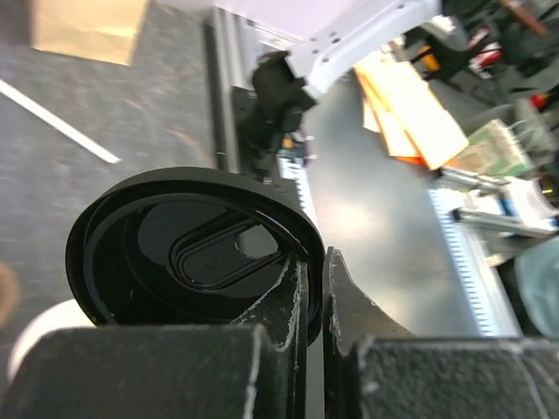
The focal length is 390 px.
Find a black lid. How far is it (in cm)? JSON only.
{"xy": [159, 252], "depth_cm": 14.8}
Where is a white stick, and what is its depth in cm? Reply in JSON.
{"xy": [7, 90], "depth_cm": 43.4}
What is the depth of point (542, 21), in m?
3.319
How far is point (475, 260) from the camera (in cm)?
82.3
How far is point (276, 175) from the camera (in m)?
0.609
